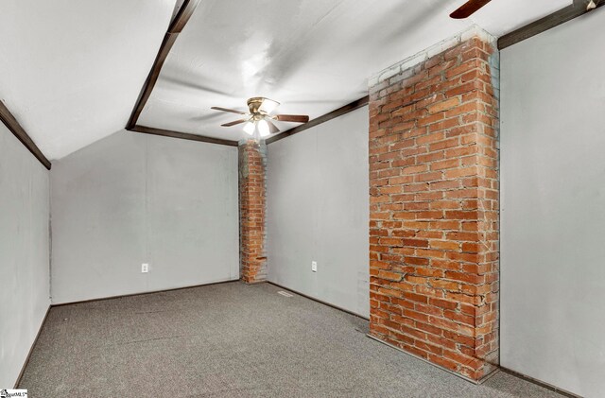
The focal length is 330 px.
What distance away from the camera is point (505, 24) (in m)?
2.12

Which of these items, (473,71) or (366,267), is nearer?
(473,71)

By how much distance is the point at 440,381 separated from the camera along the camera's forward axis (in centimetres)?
217

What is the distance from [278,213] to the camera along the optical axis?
4824mm

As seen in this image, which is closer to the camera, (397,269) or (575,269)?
(575,269)

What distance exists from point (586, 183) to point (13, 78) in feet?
10.0

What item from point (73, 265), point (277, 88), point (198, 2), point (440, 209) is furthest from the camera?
point (73, 265)

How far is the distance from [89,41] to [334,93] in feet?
6.96

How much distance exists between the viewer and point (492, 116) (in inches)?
89.0

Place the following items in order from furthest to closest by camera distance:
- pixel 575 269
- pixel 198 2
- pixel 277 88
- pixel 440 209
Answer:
pixel 277 88 → pixel 440 209 → pixel 575 269 → pixel 198 2

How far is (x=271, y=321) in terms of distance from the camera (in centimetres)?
330

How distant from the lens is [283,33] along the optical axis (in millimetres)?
2125

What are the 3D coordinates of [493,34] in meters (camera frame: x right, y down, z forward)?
(1.32, -1.13, 2.26)

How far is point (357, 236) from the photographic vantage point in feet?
11.4

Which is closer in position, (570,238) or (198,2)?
(198,2)

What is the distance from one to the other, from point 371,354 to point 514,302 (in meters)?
1.09

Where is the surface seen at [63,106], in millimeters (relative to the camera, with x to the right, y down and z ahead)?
(-1667, -647, 2295)

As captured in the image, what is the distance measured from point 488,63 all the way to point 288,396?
2.54m

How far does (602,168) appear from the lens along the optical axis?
1.83 metres

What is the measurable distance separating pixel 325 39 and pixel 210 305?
3.10m

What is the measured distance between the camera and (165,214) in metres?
4.59

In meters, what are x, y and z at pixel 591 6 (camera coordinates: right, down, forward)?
(1.60, -1.07, 1.83)

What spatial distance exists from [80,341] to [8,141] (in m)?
1.80
